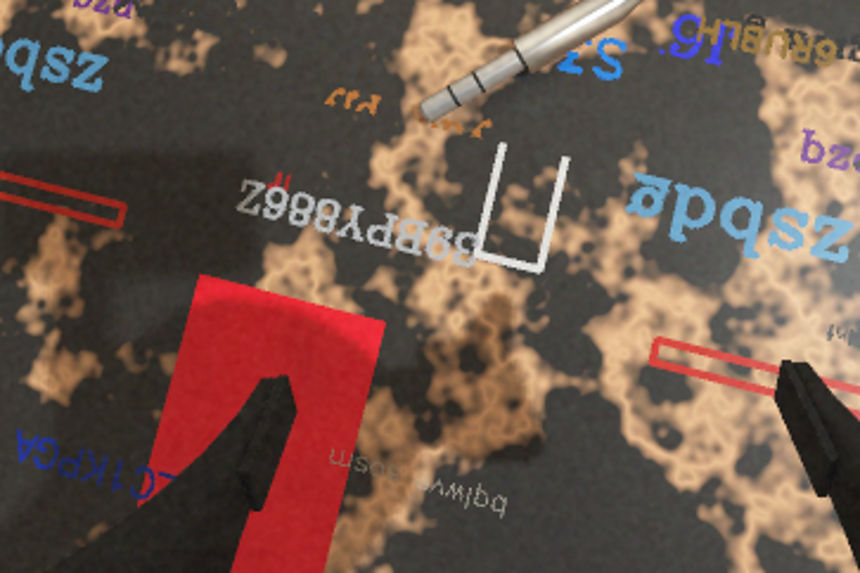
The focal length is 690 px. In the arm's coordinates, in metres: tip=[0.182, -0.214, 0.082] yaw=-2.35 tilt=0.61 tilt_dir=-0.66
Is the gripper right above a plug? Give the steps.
Plug: pixel (541, 46)
Going straight down, the gripper lands at: (558, 325)
Offset right in the picture ≈ -0.001 m
Offset up in the picture ≈ 0.071 m
Picture right, in the arm's axes = (cos(yaw), sin(yaw)) = (cos(-2.35), sin(-2.35)) = (-0.703, -0.711)
Picture up, in the arm's axes = (-sin(yaw), cos(yaw)) = (0.711, -0.703)
Move = offset right * picture right + offset up * picture up = -0.001 * (-0.703, -0.711) + 0.071 * (0.711, -0.703) = (0.051, -0.049) m
Target = tip + move = (0.182, -0.214) + (0.051, -0.049) = (0.233, -0.263) m
Distance to move = sqrt(0.051^2 + (-0.049)^2) = 0.071 m
Lined up (within 0.02 m)? 0.071 >= 0.02, so no
